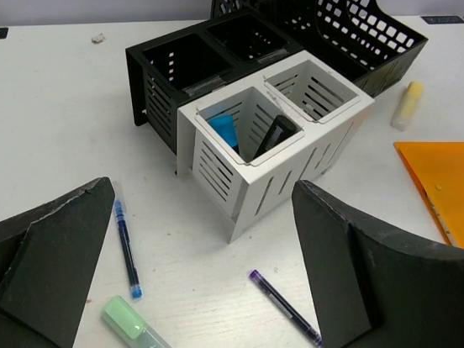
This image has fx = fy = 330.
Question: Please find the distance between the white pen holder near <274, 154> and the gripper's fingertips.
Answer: Around 0.161 m, I'd say.

